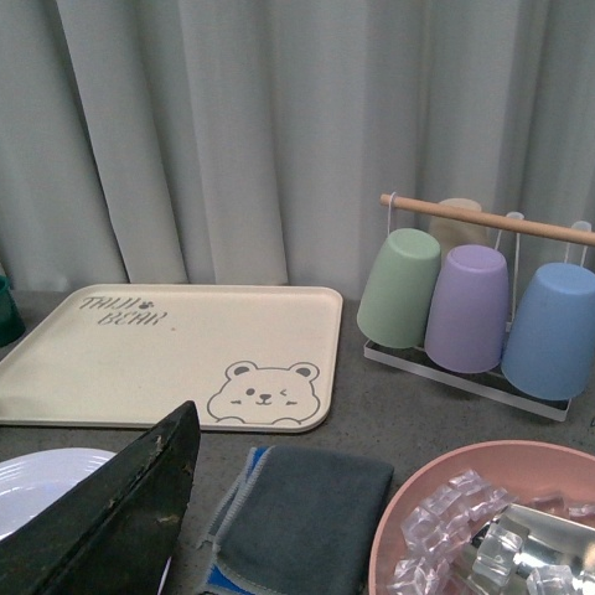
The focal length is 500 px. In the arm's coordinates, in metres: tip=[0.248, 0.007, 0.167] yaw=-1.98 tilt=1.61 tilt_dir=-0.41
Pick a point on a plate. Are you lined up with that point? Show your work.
Plate: at (16, 497)
Spot straight below the gripper: below the image
Offset right in the image ≈ -0.284 m
Offset up in the image ≈ 0.196 m
Image right, in the arm's axes = (cos(yaw), sin(yaw)) = (cos(-1.98), sin(-1.98)) = (-0.398, -0.917)
Image up, in the arm's axes = (-sin(yaw), cos(yaw)) = (0.917, -0.398)
Move = offset right * image right + offset up * image up = -0.284 * (-0.398, -0.917) + 0.196 * (0.917, -0.398) = (0.293, 0.182) m
Goal = tip + move = (0.248, 0.007) + (0.293, 0.182) = (0.541, 0.189) m
Length of the move = sqrt(0.293^2 + 0.182^2) = 0.345 m
Lined up (within 0.02 m)? 0.345 >= 0.02, so no
